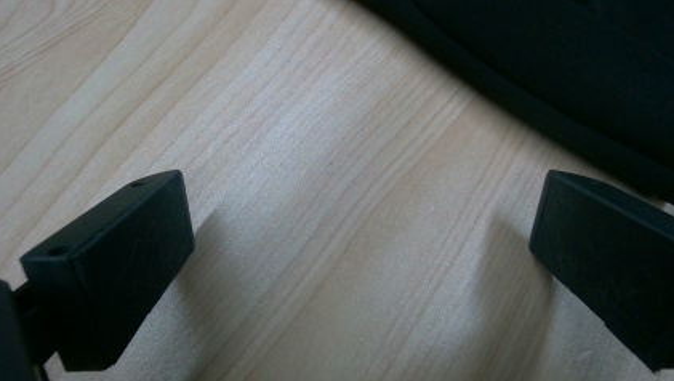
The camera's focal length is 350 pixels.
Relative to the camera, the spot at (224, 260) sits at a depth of 95 millimetres.
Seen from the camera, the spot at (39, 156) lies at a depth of 106 millimetres.
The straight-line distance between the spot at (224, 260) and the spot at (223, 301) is 11 millimetres.
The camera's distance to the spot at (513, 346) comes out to 87 millimetres.
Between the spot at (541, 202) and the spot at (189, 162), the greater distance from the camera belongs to the spot at (189, 162).
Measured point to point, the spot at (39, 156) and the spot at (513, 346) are 146 millimetres apart.
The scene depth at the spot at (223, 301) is 90 millimetres.
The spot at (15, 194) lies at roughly 101 millimetres from the camera.
